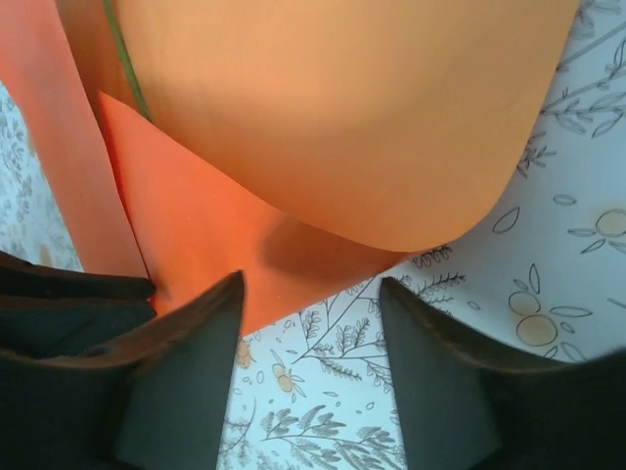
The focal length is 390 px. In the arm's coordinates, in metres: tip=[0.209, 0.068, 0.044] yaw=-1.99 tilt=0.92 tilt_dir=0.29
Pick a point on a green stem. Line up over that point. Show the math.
Green stem: at (123, 54)
Where the gripper would land: (353, 266)
Offset right in the picture ≈ -0.195 m
Offset up in the picture ≈ 0.115 m
Picture right, in the arm's axes = (cos(yaw), sin(yaw)) = (cos(-1.99), sin(-1.99)) = (-0.407, -0.913)
Picture up, in the arm's axes = (-sin(yaw), cos(yaw)) = (0.913, -0.407)
Move = offset right · picture right + offset up · picture up = -0.195 · (-0.407, -0.913) + 0.115 · (0.913, -0.407) = (0.184, 0.131) m
Target = tip + move = (0.209, 0.068) + (0.184, 0.131) = (0.393, 0.199) m
Length of the move = √(0.184² + 0.131²) = 0.226 m
Lined up before moving (within 0.02 m)? 0.226 ≥ 0.02, so no
